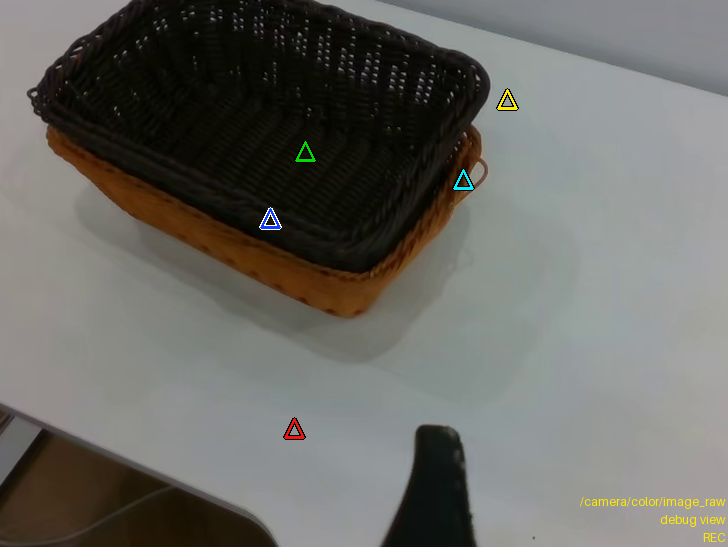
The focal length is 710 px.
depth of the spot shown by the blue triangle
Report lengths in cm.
44.7 cm
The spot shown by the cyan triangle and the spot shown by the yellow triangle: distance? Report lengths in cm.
17.9 cm
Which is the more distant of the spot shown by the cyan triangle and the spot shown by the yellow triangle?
the spot shown by the yellow triangle
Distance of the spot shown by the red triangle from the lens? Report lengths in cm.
47.2 cm
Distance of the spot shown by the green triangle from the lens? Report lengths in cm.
60.9 cm
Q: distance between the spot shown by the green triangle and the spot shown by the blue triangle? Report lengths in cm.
17.7 cm
